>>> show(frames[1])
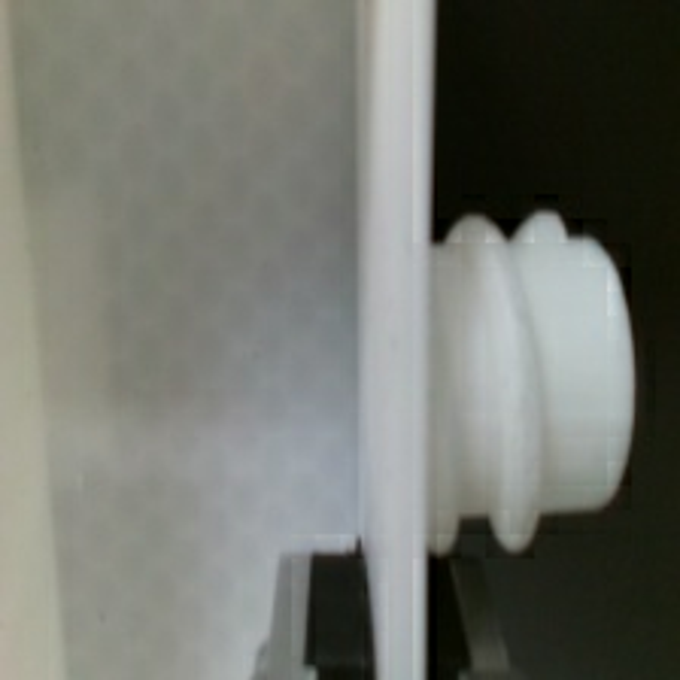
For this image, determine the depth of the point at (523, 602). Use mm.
Approximately 120 millimetres
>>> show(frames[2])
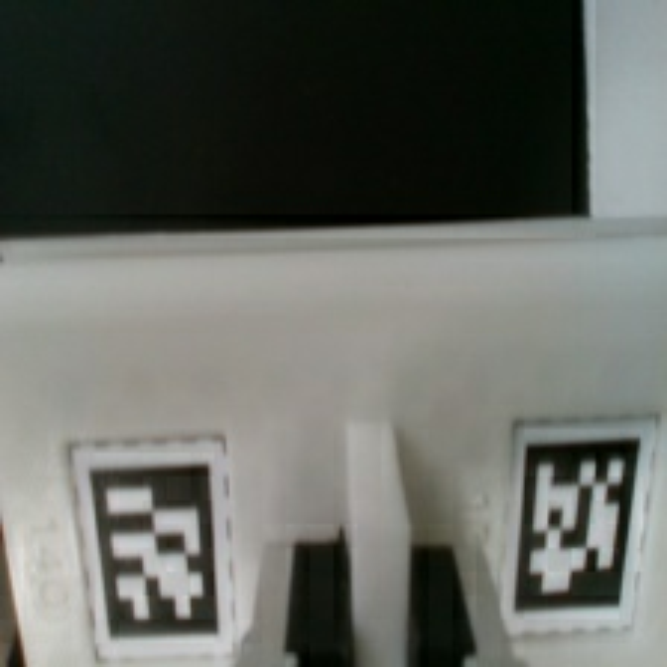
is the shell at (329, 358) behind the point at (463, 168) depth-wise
No
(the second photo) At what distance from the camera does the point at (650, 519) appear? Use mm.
Approximately 75 millimetres
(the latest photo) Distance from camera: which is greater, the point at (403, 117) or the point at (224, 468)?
The point at (403, 117)
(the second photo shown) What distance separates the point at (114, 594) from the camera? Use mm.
Approximately 73 millimetres
